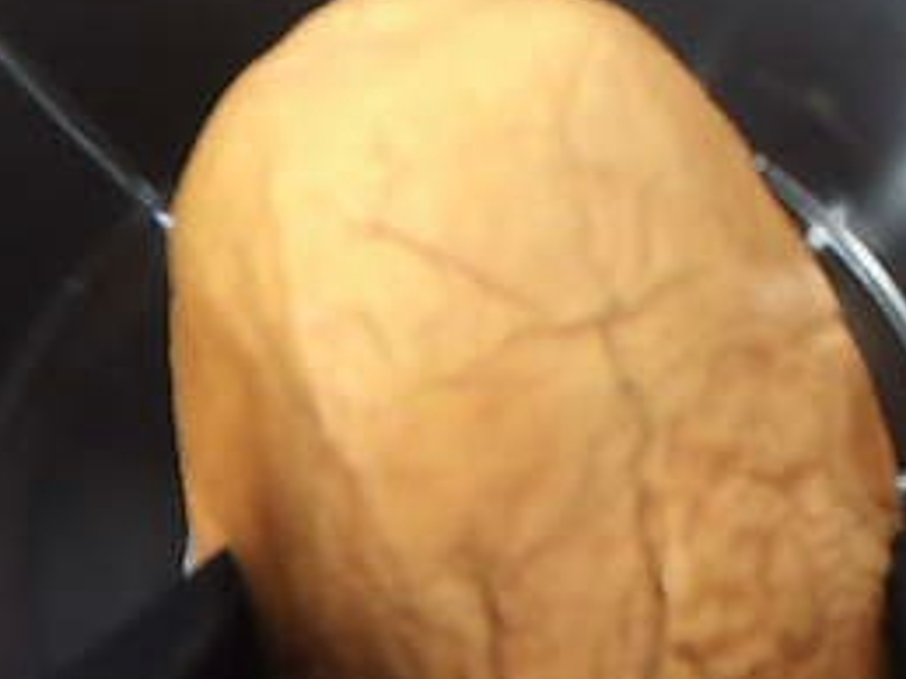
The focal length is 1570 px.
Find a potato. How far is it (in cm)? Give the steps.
Position in the image: (543, 470)
Endpoints: (239, 557), (894, 495)
Span in the image = √((894 - 239)² + (557 - 495)²) = 658 px
True span ≈ 4.5 cm
Distance from the camera = focal length · true span / span in the image = 1570 · 4.5 / 658 = 10.7 cm
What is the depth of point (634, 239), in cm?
10.5
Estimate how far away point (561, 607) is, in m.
0.096
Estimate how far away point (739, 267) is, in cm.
10.8
